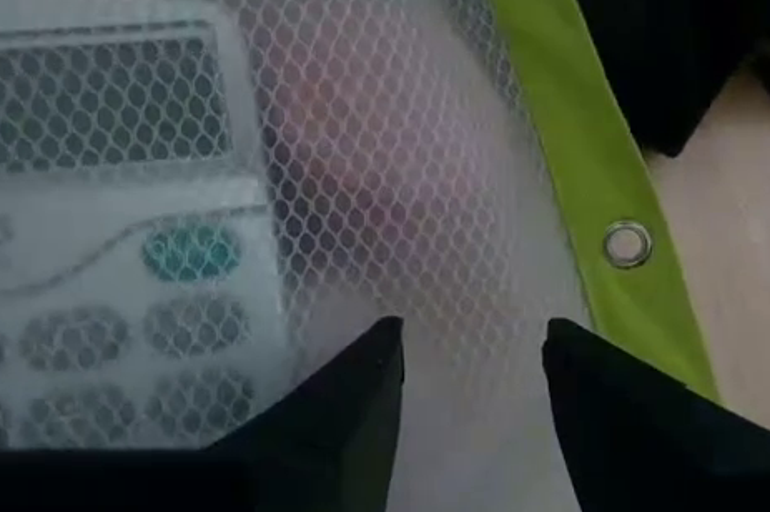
To bring the tool in line with the calculator @ (69, 280), nudge it left.
In the gripper frame, the vertical correction needed to align with the calculator @ (69, 280) is 0.010 metres up.
Along where the gripper points, the separation between its tips and the calculator @ (69, 280) is 0.008 metres.
